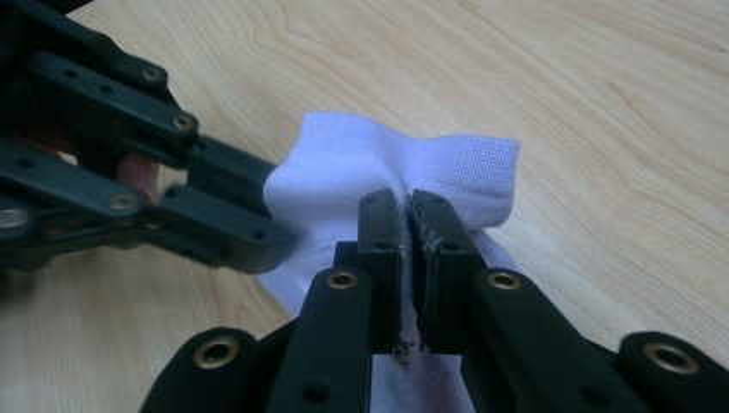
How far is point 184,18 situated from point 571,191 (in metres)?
0.322

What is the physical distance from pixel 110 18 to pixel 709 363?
1.434ft

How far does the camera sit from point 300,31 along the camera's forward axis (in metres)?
0.275

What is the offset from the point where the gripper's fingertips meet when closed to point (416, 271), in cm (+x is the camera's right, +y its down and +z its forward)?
(0.3, 0.7, -2.6)

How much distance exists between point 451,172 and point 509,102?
5.03 inches

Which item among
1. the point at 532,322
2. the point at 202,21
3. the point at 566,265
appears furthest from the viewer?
the point at 202,21

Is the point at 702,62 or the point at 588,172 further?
the point at 702,62

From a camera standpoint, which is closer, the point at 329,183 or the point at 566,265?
the point at 329,183

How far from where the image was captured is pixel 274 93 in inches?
9.63

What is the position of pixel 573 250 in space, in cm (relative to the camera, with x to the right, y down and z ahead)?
(9.1, 1.9, 16.1)

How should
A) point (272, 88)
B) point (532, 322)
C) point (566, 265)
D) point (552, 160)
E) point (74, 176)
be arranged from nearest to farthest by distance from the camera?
point (532, 322) < point (74, 176) < point (566, 265) < point (552, 160) < point (272, 88)

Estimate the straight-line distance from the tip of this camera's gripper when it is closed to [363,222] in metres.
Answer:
0.028

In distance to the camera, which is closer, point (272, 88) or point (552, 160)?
point (552, 160)

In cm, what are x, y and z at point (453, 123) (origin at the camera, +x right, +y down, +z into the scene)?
(5.0, -4.7, 20.7)

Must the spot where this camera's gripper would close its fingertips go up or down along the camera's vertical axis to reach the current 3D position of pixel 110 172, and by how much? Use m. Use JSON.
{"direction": "up", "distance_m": 0.020}

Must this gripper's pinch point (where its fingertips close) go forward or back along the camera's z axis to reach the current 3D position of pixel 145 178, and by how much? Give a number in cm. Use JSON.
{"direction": "forward", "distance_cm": 1.9}

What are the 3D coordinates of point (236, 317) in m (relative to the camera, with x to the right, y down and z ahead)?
(-0.058, 0.051, 0.172)

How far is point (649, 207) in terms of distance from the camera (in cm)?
16.5

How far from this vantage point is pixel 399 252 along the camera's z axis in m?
0.077

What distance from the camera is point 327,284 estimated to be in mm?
72

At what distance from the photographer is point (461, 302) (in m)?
0.077

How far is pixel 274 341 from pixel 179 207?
0.055m

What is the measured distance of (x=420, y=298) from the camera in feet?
0.282

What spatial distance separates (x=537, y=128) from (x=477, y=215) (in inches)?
4.56

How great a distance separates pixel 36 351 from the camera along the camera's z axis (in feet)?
0.593

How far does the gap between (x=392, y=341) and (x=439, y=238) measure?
2.4 cm

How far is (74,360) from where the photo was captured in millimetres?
175
